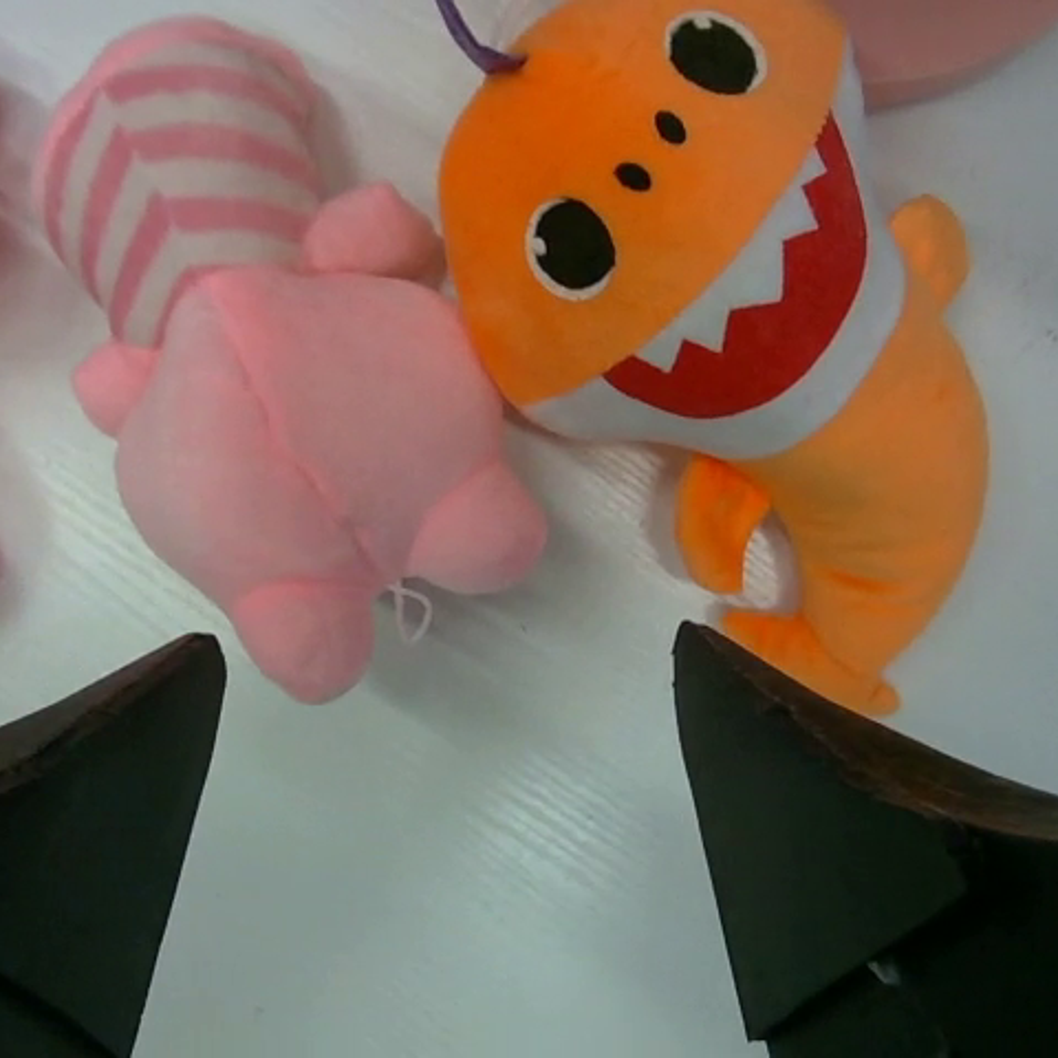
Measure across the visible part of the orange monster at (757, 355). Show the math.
Real size ≈ 12.9 cm
Opposite edges: (483, 359), (961, 353)
Apparent size = √((961 − 483)² + (359 − 353)²) = 478 px
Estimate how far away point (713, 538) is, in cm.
26.0
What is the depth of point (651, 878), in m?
0.299
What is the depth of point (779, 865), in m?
0.098
